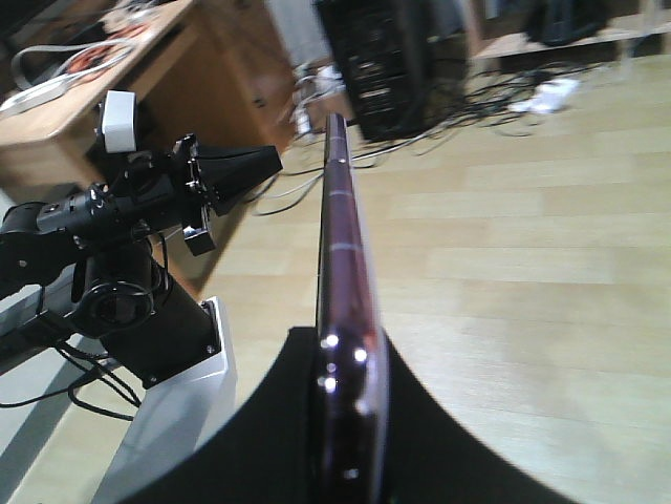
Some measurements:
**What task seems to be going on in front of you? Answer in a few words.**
Unclear; no handling task is evident

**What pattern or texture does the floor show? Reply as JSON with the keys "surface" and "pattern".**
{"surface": "floor", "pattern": "pale wood-grain planks"}

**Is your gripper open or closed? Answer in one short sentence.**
I can't tell for sure whether my gripper is open or closed from this view.

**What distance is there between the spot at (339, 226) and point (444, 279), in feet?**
Approximately 4.8 feet

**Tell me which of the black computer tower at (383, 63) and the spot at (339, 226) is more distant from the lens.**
The black computer tower

